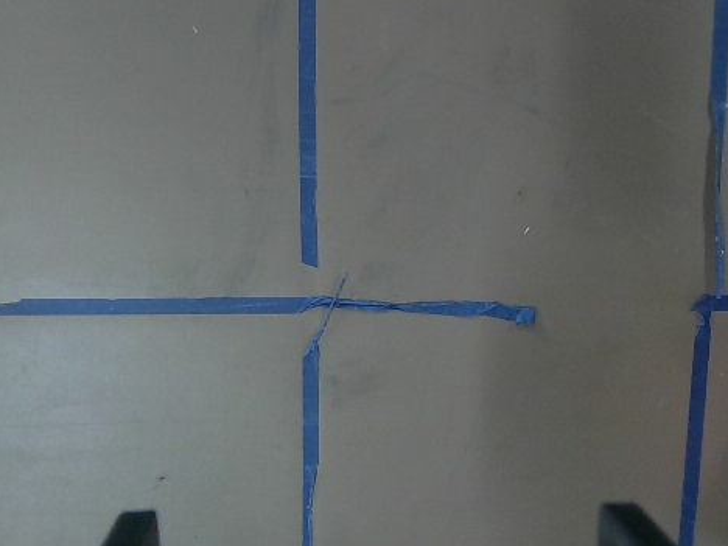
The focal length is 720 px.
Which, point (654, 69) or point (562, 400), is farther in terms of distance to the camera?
point (562, 400)

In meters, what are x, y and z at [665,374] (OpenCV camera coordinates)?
(0.182, 0.061, 0.450)

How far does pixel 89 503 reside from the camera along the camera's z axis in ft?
1.445

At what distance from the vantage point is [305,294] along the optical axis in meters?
0.429

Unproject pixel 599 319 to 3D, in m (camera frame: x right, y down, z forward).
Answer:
(0.141, 0.028, 0.443)

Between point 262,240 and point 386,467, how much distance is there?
0.524 feet

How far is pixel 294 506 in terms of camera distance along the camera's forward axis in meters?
0.449

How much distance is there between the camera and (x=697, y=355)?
1.476 ft

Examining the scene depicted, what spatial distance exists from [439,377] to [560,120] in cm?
16.7

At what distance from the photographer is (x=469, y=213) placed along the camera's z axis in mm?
428

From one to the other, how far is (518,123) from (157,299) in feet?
0.771

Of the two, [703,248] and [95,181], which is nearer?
[95,181]

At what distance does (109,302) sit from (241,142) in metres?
0.124

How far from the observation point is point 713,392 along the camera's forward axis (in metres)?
0.454

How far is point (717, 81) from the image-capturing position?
42.5 cm

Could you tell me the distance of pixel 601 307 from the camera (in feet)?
1.449

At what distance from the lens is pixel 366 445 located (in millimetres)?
446

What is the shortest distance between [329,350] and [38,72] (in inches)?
9.18

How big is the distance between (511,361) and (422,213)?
0.105 meters

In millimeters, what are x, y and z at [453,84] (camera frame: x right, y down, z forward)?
(51, -108, 416)

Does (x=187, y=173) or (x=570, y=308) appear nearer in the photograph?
(x=187, y=173)
